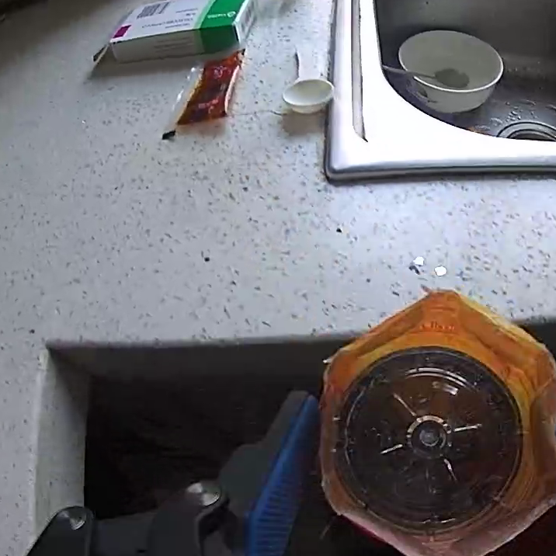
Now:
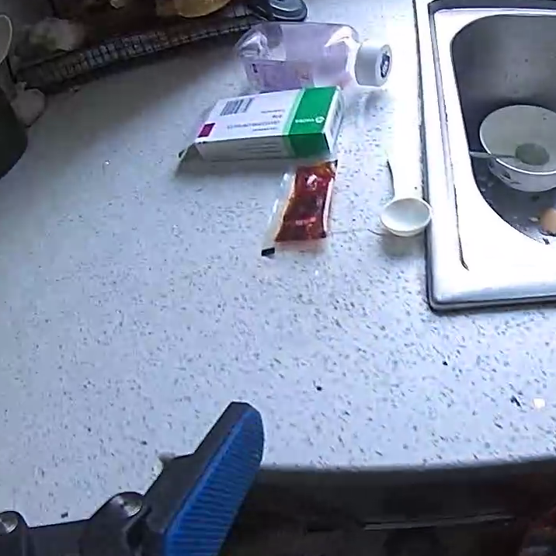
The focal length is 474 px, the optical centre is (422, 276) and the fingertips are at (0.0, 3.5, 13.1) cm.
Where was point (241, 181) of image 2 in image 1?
[150, 77]
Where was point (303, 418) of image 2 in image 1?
[189, 290]
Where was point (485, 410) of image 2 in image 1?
[381, 277]
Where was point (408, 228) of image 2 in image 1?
[309, 104]
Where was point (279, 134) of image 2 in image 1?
[190, 29]
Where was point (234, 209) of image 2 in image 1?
[141, 101]
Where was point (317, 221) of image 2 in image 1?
[218, 103]
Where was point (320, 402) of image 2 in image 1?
[207, 273]
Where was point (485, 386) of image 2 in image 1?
[382, 253]
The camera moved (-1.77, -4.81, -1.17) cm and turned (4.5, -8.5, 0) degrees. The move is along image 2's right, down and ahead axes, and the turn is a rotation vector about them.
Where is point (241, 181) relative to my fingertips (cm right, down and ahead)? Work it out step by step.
Same point in image 1: (150, 77)
Lens distortion: too large to triangulate
Estimated depth ≈ 32.0 cm
Right of the camera ≈ -13.1 cm
Down from the camera ≈ -6.8 cm
From the fingertips = (right, down, depth) − fingertips = (-13.1, -6.8, 32.0) − (0.0, 3.5, 13.1) = (-13.1, -10.3, 18.9) cm
Between the fingers? no
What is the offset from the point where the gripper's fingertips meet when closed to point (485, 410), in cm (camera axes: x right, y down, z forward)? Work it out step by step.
Same point in image 1: (381, 277)
Lens distortion: small
Corrected for the turn = (381, 277) rotated by (-4.5, 8.5, 0) degrees = (451, 314)
Disparity in y = 314 − 410 = -96 px
Pixels from centre = 314 − 276 = 38 px
Depth = (focal length × move down − pixels from centre × move ahead) / disparity = (474 × (-4.81) − 38 × (-1.17)) / (-96) = (-2279.94 − (-44.46)) / (-96) = -2235.48 / (-96) = 23.3 cm
Right of the camera ≈ 3.2 cm
Down from the camera ≈ 6.8 cm
From the fingertips = (right, down, depth) − fingertips = (3.2, 6.8, 23.3) − (0.0, 3.5, 13.1) = (3.2, 3.3, 10.2) cm
Between the fingers? no
